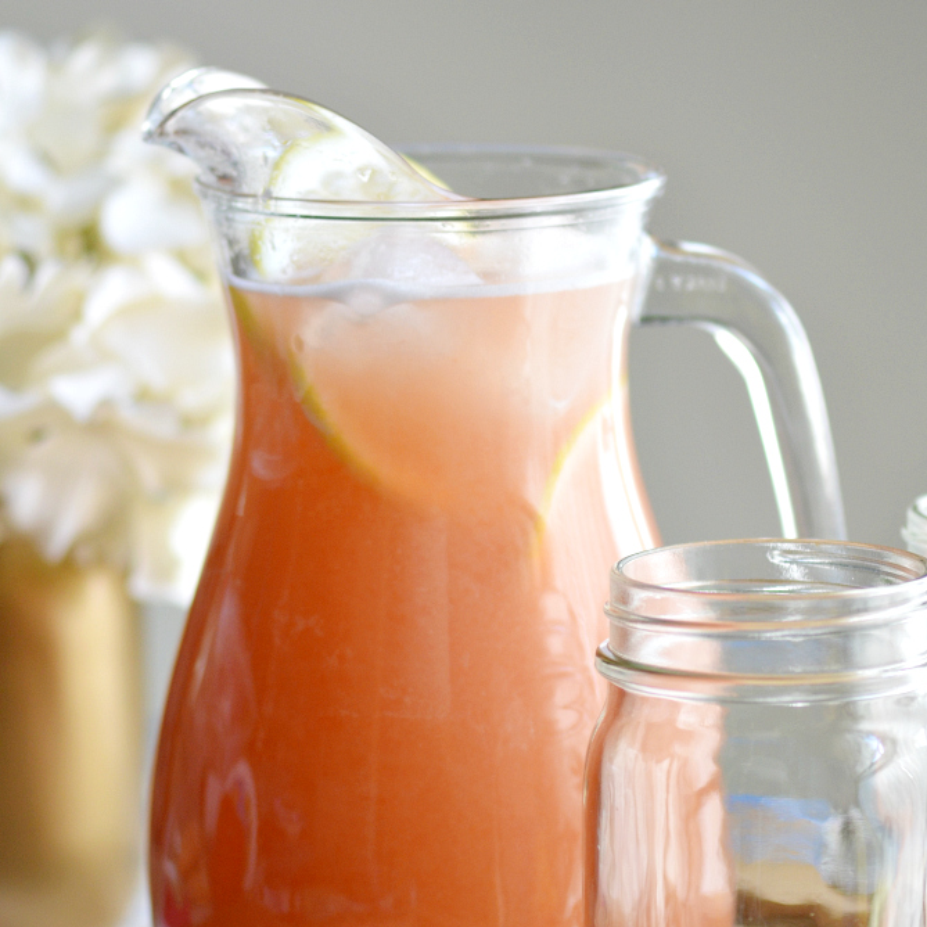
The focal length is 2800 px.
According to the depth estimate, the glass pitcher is 62.5 cm from the camera.
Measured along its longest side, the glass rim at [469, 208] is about 10.2 cm.
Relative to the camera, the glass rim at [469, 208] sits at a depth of 60.7 cm.
